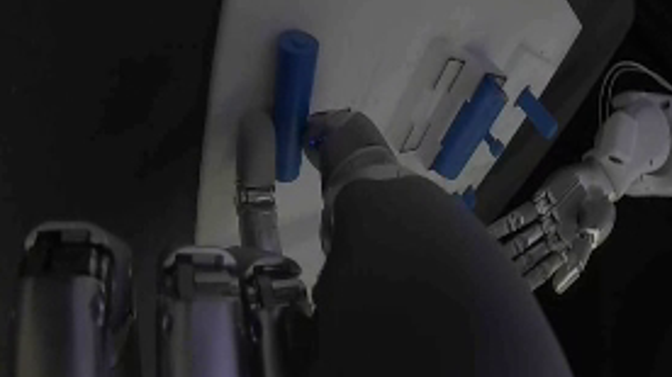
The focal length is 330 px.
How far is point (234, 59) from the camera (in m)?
0.10
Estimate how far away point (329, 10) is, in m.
0.11
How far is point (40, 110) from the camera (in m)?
0.08
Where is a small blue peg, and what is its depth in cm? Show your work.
Pixel: (295, 100)
Edge pixels: (290, 181), (298, 31)
Size in pixels = √((298 − 290)² + (181 − 31)²) = 150 px
True size ≈ 5.3 cm
Distance = focal length × true size ÷ size in pixels = 330 × 5.3 ÷ 150 = 11.7 cm
